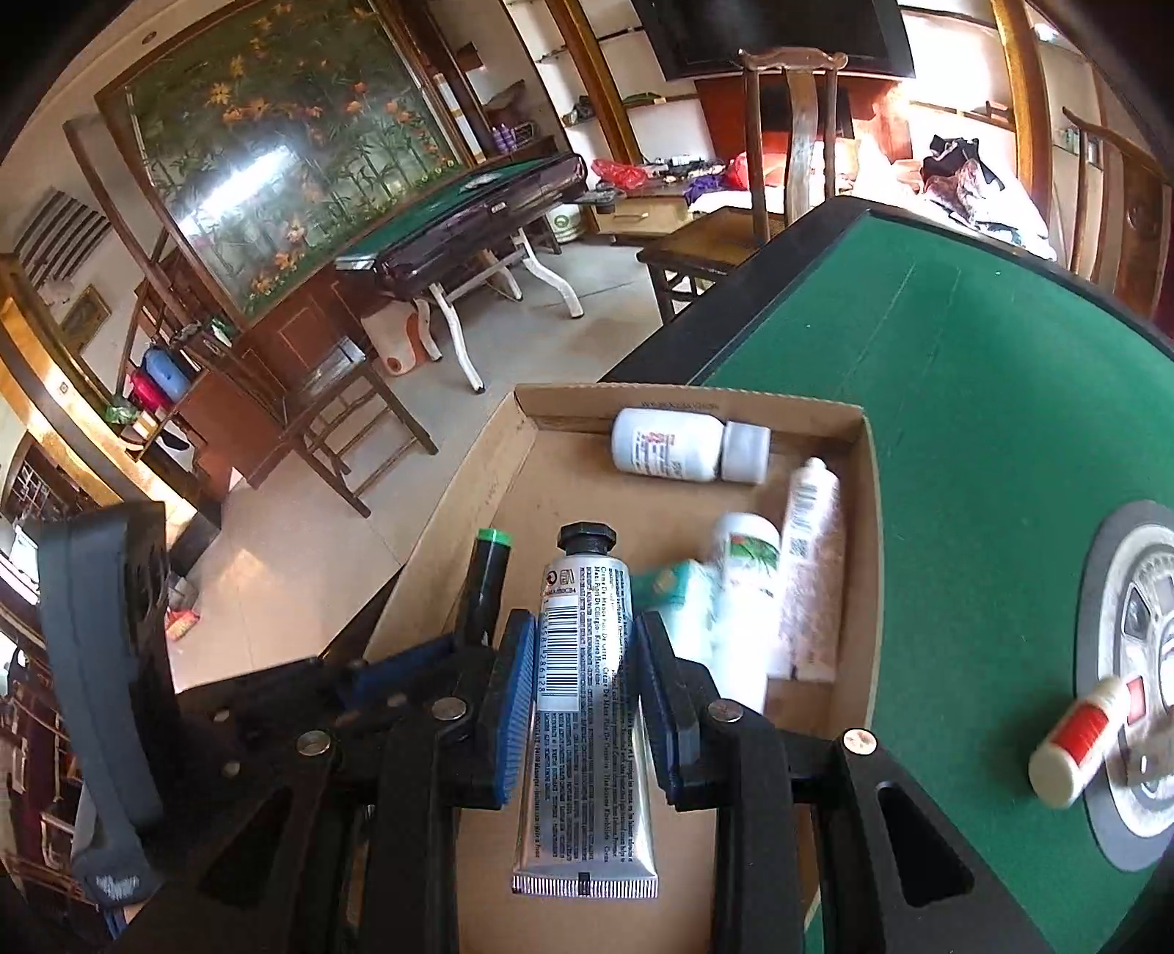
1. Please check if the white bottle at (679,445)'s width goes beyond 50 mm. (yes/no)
No.
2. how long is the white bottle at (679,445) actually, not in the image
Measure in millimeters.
77 mm.
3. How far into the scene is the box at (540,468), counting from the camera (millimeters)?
263 mm.
